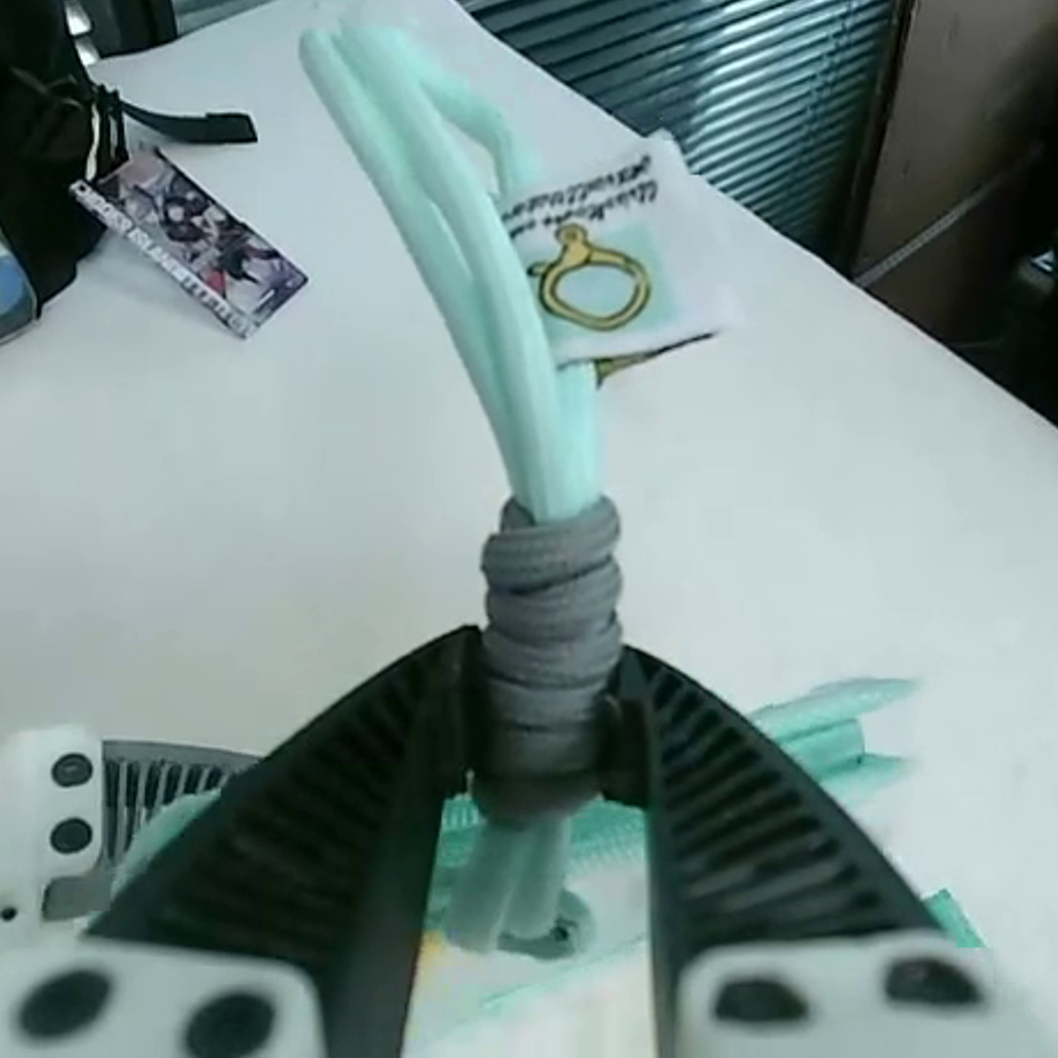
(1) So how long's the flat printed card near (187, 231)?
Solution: Probably 3.6 in.
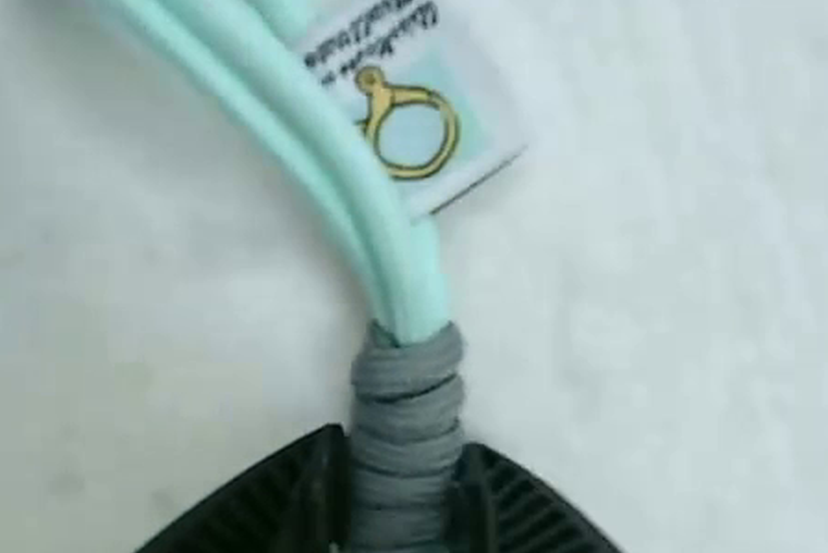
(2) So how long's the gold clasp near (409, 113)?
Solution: Probably 0.7 in.
